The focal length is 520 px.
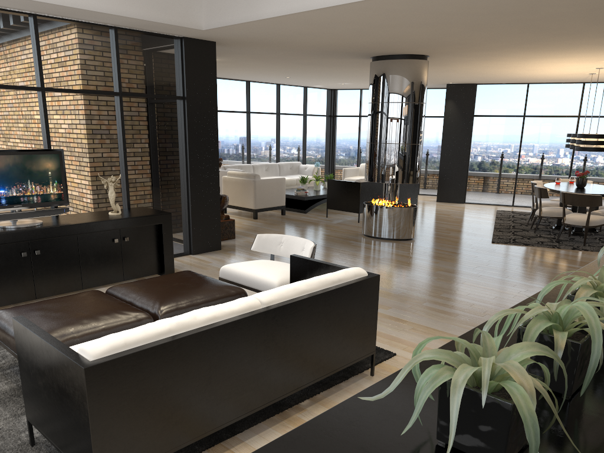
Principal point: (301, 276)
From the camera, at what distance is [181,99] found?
21.5ft

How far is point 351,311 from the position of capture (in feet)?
11.0

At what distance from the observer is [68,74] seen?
5557mm

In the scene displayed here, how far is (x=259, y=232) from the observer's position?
8691 mm

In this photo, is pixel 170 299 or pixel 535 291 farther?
pixel 535 291

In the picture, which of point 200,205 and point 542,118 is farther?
point 542,118

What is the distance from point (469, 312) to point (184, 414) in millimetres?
3345

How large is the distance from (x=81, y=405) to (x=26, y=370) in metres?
0.63

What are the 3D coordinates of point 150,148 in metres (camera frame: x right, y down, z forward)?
(-1.87, -1.58, 6.43)

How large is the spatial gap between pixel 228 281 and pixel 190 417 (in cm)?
241

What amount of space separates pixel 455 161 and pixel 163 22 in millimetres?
8568

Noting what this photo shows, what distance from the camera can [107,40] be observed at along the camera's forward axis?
19.0 ft

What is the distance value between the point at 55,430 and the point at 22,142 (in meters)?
3.97

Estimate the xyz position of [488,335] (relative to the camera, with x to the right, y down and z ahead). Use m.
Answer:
(0.39, 0.12, 1.09)

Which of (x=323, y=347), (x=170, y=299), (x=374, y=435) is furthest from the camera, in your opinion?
(x=170, y=299)

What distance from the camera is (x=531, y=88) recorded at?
454 inches

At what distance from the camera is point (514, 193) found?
39.8 feet

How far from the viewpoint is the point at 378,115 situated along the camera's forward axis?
7881 mm

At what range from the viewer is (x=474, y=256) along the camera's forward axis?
7274mm

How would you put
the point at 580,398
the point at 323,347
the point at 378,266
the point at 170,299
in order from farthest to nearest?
the point at 378,266
the point at 170,299
the point at 323,347
the point at 580,398

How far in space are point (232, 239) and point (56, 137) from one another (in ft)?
10.2

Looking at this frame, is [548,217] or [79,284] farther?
[548,217]

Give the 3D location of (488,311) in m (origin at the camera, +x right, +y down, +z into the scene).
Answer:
(1.82, 0.34, 5.09)
